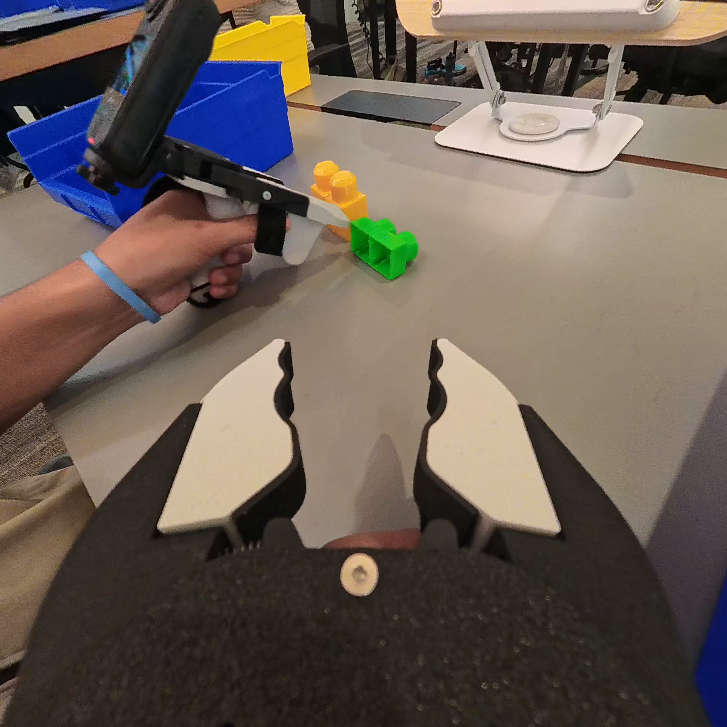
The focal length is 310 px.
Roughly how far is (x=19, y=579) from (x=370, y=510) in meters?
0.226

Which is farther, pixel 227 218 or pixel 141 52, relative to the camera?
pixel 227 218

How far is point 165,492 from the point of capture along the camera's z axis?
6.5 cm

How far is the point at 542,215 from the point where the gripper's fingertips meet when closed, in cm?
29.0

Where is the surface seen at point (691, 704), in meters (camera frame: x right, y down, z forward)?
(0.043, 0.045, 0.040)

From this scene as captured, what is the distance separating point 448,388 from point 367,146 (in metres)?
0.497

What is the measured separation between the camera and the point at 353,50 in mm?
3243

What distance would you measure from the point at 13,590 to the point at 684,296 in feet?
1.644

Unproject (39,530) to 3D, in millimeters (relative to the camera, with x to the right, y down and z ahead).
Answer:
(-226, 116, 213)

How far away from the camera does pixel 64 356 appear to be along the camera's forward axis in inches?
8.97

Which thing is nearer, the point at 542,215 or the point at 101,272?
the point at 101,272

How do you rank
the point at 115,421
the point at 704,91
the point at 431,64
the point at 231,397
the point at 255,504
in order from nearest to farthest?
1. the point at 255,504
2. the point at 231,397
3. the point at 115,421
4. the point at 704,91
5. the point at 431,64

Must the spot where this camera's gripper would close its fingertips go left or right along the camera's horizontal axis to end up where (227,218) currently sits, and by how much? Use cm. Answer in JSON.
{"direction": "left", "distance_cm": 10.7}

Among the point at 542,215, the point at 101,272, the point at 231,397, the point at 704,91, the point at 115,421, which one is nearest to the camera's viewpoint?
the point at 231,397

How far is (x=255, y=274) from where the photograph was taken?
1.047 ft

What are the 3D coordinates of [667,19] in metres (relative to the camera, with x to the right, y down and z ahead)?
(0.234, -0.265, 0.234)

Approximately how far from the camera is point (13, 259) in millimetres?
403

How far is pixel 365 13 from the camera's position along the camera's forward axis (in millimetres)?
2982

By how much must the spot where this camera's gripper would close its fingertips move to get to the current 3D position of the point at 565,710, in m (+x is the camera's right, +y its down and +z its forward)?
(0.025, 0.052, -0.106)

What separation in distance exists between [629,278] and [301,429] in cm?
28.9

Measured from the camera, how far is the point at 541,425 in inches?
3.27

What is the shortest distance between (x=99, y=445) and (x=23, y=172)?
1040mm

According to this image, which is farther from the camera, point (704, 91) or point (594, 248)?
point (704, 91)

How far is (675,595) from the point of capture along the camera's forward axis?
140mm

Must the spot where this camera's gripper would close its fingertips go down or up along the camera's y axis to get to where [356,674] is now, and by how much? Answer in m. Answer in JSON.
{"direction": "down", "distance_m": 0.050}

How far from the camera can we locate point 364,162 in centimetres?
43.4

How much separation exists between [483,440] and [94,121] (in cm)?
28.7
